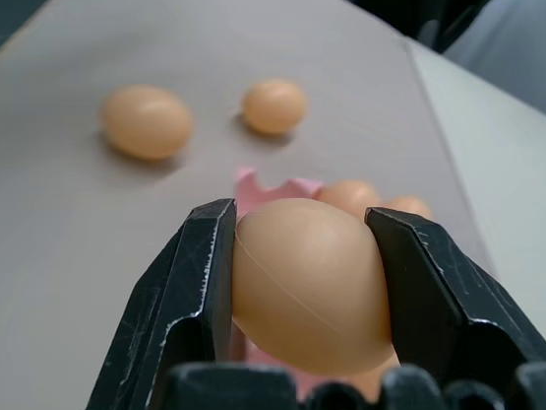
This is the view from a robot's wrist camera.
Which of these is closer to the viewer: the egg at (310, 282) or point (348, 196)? Between point (348, 196) and the egg at (310, 282), the nearer to the camera turns out to be the egg at (310, 282).
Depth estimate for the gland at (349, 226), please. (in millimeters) I can't find the gland in this picture.
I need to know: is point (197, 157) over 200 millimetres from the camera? yep
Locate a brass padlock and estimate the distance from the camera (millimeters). I don't see any brass padlock in this image.
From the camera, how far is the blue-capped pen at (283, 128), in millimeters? I can't spot any blue-capped pen.
